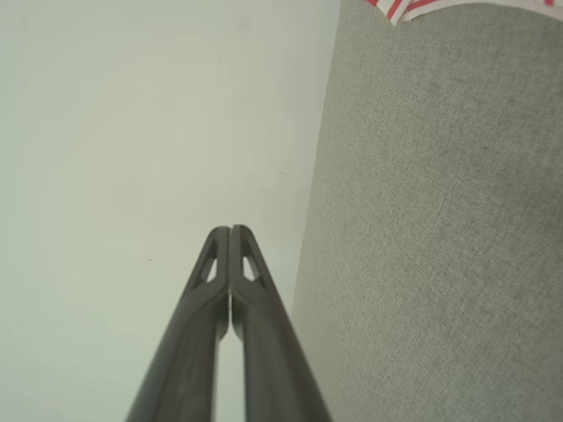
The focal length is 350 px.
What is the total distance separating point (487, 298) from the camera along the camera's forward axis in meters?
0.17

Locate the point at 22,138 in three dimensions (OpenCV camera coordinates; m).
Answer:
(-0.384, -0.109, 0.478)

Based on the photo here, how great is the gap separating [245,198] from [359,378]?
39.4cm

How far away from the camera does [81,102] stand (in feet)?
1.60

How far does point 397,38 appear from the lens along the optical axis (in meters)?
0.26

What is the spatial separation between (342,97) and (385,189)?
0.14 m

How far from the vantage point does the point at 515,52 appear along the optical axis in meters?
0.16

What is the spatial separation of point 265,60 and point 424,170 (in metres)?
0.40

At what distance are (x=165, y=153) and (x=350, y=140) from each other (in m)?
0.33

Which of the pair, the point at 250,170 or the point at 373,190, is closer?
the point at 373,190

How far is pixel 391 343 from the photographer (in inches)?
9.80

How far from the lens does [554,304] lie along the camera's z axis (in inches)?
5.64

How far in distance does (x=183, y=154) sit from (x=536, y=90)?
0.50 metres

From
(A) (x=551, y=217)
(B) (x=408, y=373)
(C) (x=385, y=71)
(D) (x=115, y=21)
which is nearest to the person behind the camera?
(A) (x=551, y=217)

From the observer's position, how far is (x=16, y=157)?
19.07 inches

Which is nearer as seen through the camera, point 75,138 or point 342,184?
point 342,184

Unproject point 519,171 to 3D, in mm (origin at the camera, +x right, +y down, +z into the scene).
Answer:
(101, -17, 159)

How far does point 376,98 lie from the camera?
0.941 feet

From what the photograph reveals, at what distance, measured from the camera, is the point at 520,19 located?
0.520ft

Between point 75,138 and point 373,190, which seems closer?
point 373,190

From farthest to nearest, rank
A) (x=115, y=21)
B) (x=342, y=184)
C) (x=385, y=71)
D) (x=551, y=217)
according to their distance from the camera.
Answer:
(x=115, y=21) > (x=342, y=184) > (x=385, y=71) > (x=551, y=217)

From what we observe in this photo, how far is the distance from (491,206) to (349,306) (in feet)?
0.58

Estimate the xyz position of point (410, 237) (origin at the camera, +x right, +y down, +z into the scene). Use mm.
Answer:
(82, 17, 231)
